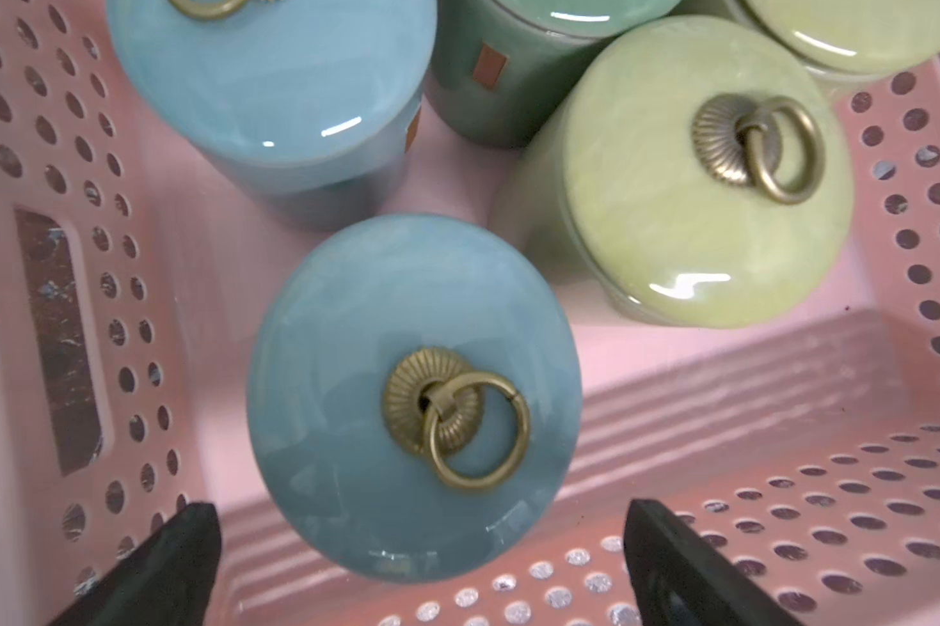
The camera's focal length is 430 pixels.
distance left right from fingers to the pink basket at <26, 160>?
Left 4.3 inches.
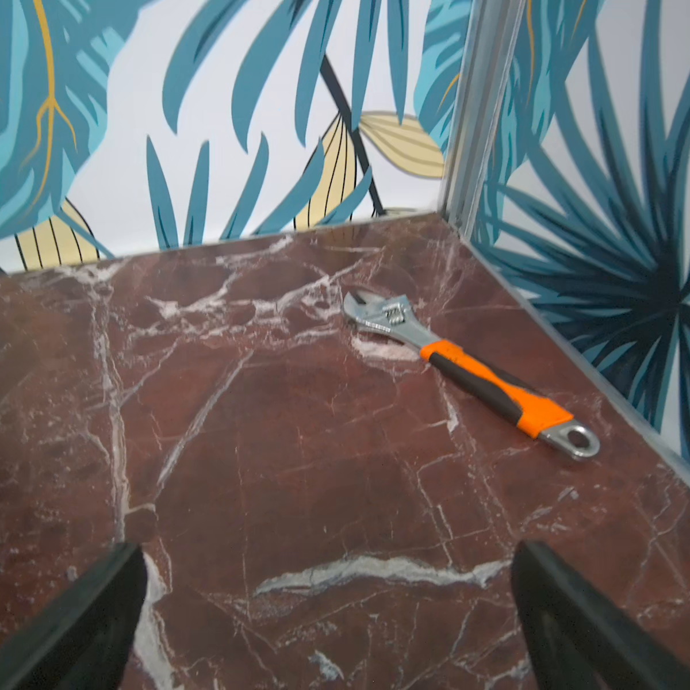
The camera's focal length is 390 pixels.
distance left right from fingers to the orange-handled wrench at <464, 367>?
Right 3.8 inches.
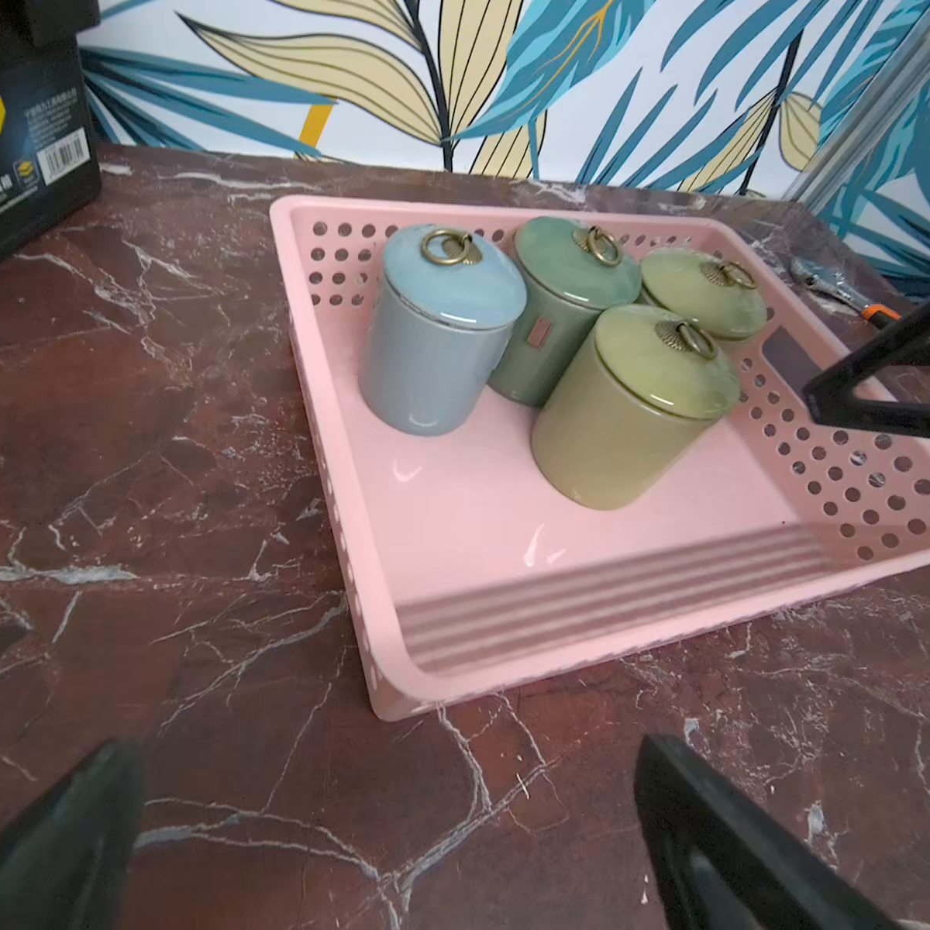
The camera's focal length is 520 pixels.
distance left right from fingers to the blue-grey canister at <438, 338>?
Right 1.0 inches.
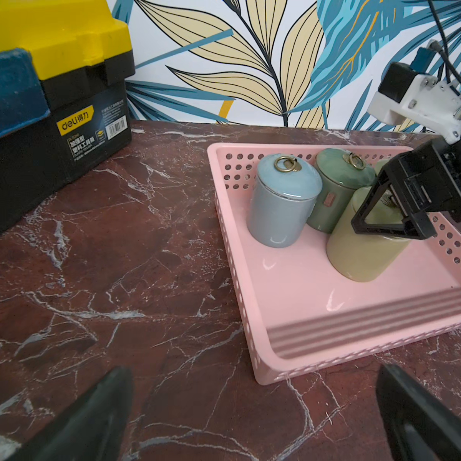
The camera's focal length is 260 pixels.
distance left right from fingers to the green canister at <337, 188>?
Right 4.1 inches.
